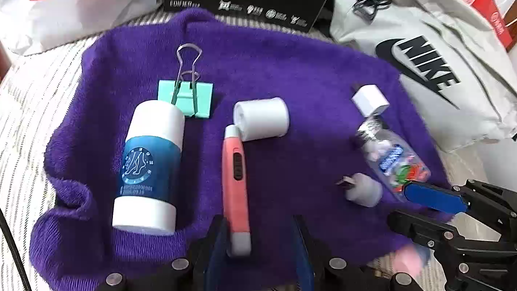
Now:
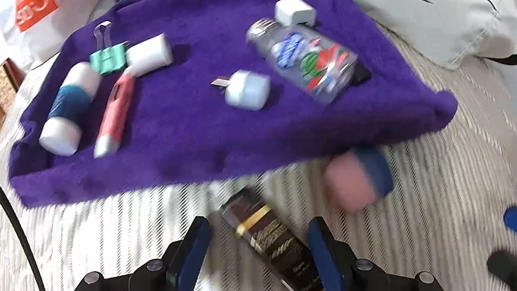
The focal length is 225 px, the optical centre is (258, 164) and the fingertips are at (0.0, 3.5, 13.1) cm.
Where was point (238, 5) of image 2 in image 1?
[319, 69]
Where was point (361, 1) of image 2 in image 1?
[408, 91]
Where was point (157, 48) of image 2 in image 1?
[280, 116]
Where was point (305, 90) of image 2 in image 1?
[393, 193]
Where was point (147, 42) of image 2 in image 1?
[266, 104]
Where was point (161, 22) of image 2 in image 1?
[243, 61]
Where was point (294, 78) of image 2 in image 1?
[387, 181]
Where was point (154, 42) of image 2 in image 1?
[275, 107]
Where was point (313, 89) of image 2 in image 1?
[398, 194]
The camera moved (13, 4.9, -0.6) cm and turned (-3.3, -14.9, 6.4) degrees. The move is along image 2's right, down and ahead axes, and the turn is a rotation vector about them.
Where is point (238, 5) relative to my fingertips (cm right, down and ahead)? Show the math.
In image 1: (319, 69)
Lens distortion: too large to triangulate
Depth ≈ 20.0 cm
Right of the camera ≈ -2.2 cm
Down from the camera ≈ -17.4 cm
From the fingertips = (right, down, depth) - fingertips = (-2.2, -17.4, 20.0) - (0.0, 3.5, 13.1) = (-2.2, -20.9, 6.9) cm
Between the fingers? no
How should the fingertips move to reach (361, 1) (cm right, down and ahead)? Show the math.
In image 1: (408, 91)
Lens distortion: too large to triangulate
Depth ≈ 18.7 cm
Right of the camera ≈ 11.9 cm
Down from the camera ≈ -18.8 cm
From the fingertips = (right, down, depth) - fingertips = (11.9, -18.8, 18.7) - (0.0, 3.5, 13.1) = (11.9, -22.3, 5.6) cm
Between the fingers? no
